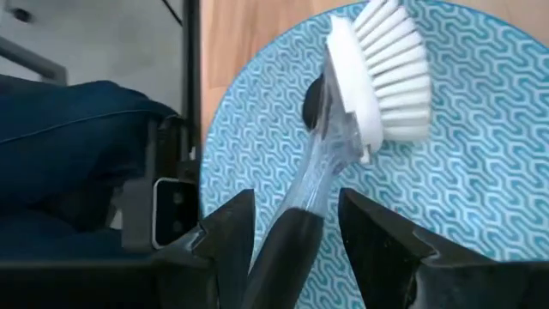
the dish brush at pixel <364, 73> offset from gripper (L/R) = right by 35 mm
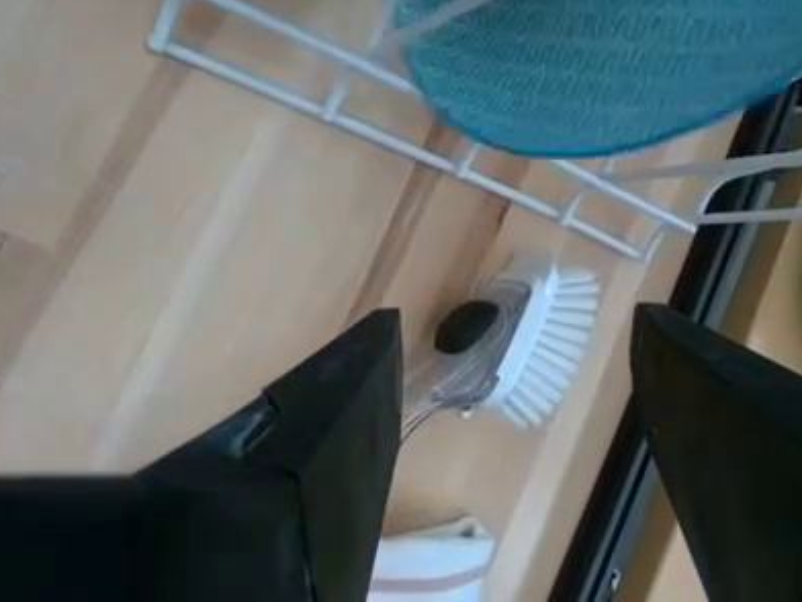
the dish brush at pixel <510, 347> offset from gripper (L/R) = right by 19 mm
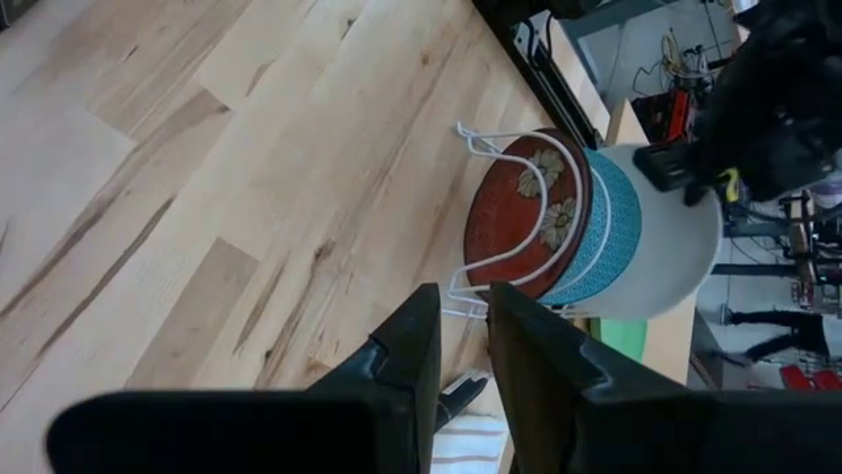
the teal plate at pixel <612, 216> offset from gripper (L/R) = right by 214 mm
